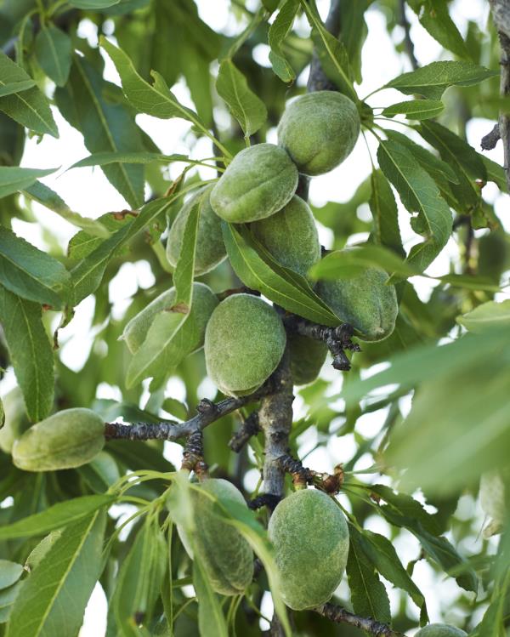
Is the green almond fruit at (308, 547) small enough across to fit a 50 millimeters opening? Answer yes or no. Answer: Yes.
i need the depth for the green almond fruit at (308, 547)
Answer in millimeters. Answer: Approximately 406 millimeters.
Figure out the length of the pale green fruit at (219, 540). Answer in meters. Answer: It's 0.036 meters long.
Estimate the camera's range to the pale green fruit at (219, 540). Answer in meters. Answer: It's about 0.388 meters away.
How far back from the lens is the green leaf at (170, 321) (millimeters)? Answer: About 432 millimeters.
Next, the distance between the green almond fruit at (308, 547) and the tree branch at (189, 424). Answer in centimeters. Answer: I get 6.2 centimeters.
